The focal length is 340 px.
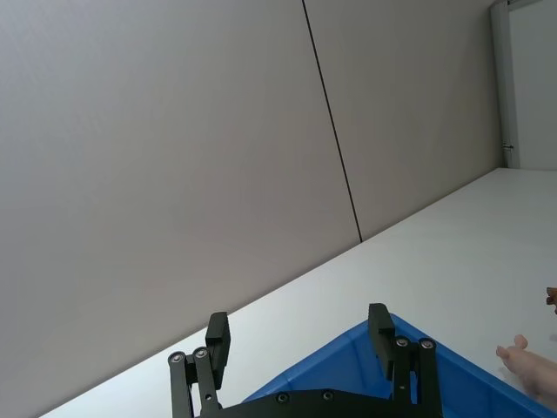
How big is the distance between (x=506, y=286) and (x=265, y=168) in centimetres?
37.0

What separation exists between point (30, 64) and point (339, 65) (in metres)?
0.439

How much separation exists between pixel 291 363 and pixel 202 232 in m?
0.224

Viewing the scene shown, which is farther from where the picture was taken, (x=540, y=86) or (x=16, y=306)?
(x=540, y=86)

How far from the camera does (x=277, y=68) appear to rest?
1.752ft

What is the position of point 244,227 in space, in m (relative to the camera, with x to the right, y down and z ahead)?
(-0.057, 0.038, 0.547)

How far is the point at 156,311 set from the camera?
49.8cm

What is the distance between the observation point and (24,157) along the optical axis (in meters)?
0.404

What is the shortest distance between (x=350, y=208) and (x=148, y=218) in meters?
0.351

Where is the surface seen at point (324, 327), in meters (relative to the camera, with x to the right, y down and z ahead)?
(0.059, 0.165, 0.457)

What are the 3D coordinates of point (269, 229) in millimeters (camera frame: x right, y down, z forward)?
(-17, 42, 568)

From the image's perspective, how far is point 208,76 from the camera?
1.605 ft

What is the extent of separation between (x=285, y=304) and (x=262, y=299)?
0.155 ft

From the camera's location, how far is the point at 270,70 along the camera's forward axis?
530mm

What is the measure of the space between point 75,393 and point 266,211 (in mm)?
368

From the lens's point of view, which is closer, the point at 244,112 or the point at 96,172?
the point at 96,172

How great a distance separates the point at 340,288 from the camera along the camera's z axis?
530mm

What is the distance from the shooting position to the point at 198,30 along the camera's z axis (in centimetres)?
47.5

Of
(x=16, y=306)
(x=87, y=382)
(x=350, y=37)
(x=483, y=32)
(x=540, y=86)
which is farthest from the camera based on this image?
(x=483, y=32)

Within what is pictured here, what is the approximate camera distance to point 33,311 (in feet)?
1.394

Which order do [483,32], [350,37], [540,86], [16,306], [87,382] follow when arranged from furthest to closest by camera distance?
1. [483,32]
2. [540,86]
3. [350,37]
4. [87,382]
5. [16,306]

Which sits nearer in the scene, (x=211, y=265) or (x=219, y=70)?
(x=219, y=70)

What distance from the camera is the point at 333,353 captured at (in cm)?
31.3
